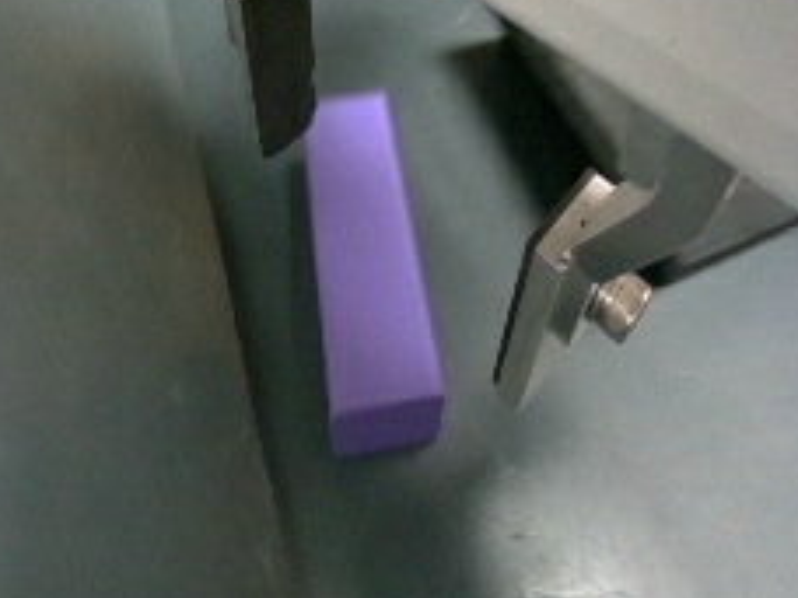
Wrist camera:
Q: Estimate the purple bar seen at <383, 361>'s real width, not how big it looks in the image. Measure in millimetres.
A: Roughly 30 millimetres.
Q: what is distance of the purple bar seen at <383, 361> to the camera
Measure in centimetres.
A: I'd say 15.5 centimetres.
